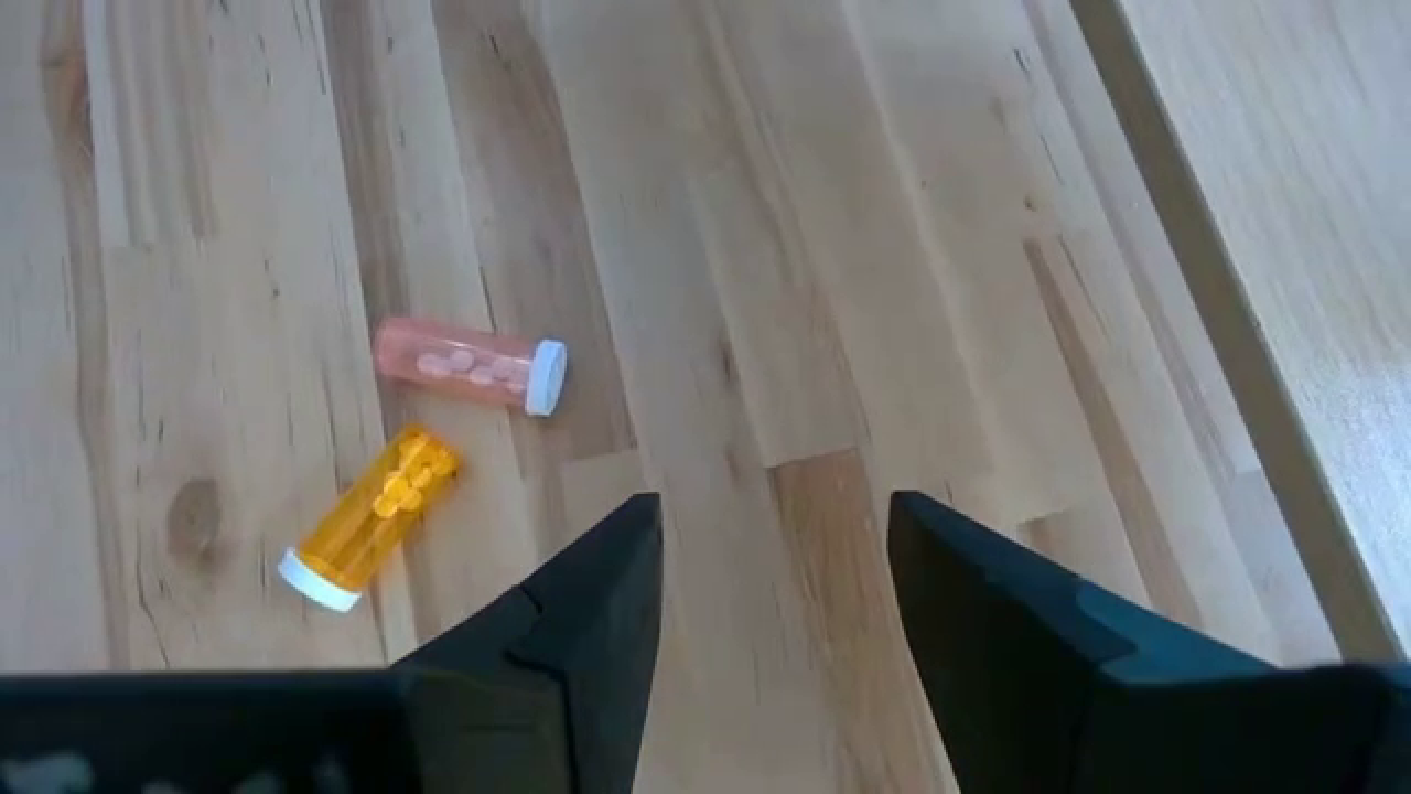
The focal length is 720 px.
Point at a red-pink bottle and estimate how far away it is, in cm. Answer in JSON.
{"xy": [468, 365], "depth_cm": 25.8}
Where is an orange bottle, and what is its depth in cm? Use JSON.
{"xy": [369, 519], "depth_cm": 23.6}
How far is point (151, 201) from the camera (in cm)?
26.5
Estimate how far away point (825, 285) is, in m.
0.29
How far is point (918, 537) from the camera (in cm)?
9.3
